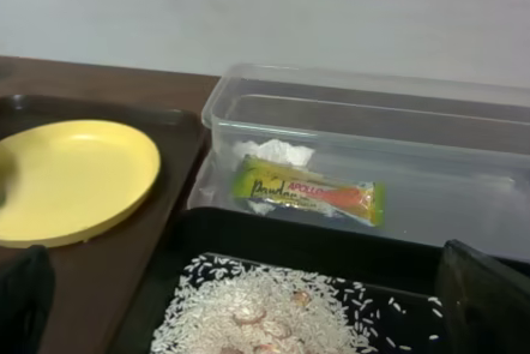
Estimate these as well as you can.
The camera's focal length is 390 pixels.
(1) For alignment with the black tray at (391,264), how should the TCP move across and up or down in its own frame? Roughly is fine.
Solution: right 11 cm, then down 13 cm
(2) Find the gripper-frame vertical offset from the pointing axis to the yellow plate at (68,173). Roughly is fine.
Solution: down 12 cm
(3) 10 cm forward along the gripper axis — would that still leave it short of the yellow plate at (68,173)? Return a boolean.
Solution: true
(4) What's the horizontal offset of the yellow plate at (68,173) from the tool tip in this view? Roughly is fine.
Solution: left 17 cm
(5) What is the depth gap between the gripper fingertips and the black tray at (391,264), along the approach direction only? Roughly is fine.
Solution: 14 cm
